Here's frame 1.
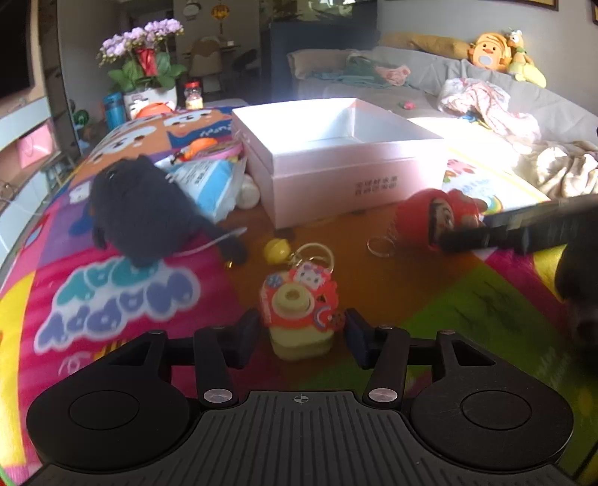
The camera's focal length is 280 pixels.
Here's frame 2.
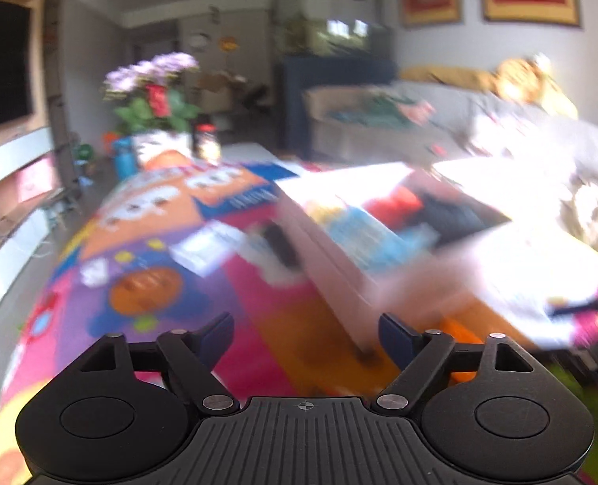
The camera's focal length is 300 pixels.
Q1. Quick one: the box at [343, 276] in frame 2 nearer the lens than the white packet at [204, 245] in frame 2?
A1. Yes

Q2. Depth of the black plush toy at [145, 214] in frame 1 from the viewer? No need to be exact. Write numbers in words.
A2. Seventeen centimetres

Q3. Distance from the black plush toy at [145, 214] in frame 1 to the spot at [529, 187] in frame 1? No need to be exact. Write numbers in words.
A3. Forty-eight centimetres

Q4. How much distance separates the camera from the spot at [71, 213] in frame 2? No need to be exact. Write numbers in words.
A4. One hundred eighty-two centimetres

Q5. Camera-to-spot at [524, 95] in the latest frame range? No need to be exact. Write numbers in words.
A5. One hundred two centimetres

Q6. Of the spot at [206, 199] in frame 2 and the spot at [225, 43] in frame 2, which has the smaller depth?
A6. The spot at [206, 199] in frame 2

